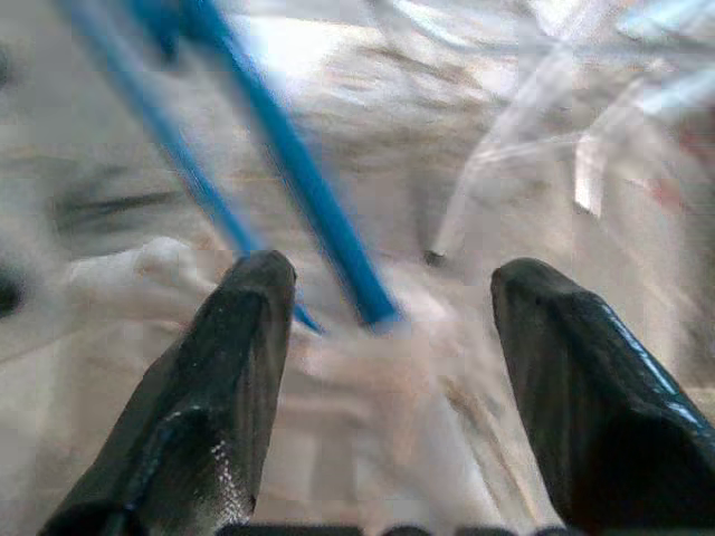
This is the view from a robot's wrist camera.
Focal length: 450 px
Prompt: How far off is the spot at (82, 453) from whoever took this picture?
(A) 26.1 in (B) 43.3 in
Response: A

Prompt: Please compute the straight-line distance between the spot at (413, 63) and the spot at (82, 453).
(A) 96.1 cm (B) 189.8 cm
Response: A

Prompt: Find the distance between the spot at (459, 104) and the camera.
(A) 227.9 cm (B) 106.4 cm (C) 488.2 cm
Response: B

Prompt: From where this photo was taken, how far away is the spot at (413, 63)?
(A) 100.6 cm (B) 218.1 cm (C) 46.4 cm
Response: A

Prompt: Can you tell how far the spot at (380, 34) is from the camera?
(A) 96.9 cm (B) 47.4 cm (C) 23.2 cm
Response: A

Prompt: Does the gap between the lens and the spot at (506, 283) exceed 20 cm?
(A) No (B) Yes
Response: A

